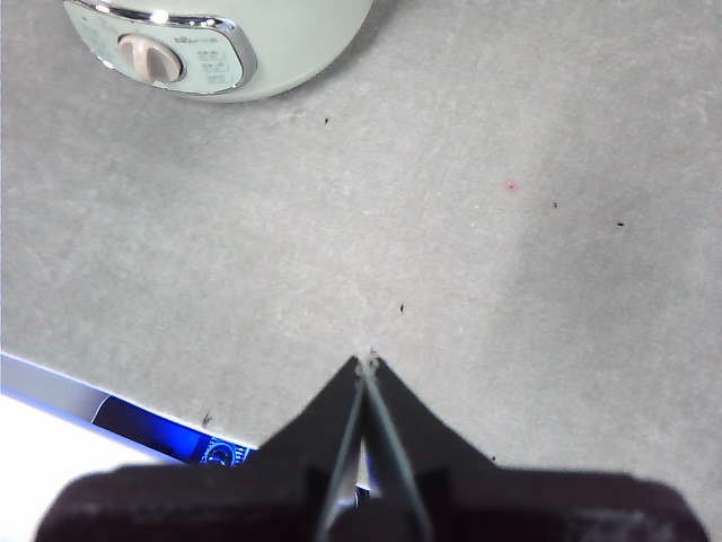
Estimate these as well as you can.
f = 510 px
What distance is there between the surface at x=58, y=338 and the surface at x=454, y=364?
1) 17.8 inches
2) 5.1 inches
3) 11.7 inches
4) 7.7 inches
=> 3
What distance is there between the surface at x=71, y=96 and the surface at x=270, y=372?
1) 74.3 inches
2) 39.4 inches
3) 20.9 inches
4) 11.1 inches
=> 4
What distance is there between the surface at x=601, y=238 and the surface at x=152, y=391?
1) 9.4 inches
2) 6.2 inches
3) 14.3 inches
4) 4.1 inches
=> 3
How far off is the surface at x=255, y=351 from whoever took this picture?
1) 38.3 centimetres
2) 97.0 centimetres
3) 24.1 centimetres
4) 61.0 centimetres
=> 1
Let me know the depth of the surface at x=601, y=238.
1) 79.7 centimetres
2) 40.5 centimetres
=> 2
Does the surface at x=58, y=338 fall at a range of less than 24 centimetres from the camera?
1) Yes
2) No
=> 2
